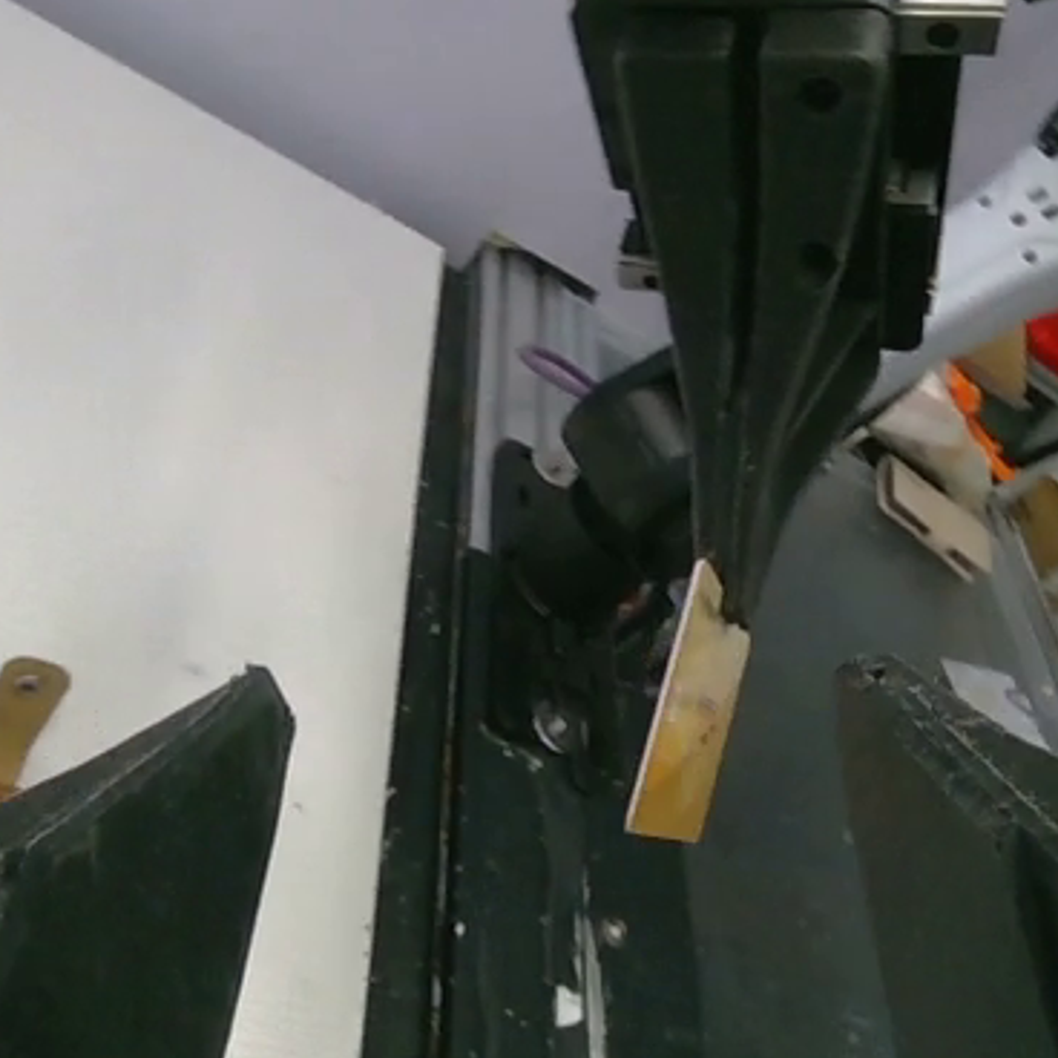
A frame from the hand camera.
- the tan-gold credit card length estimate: 5.0 cm
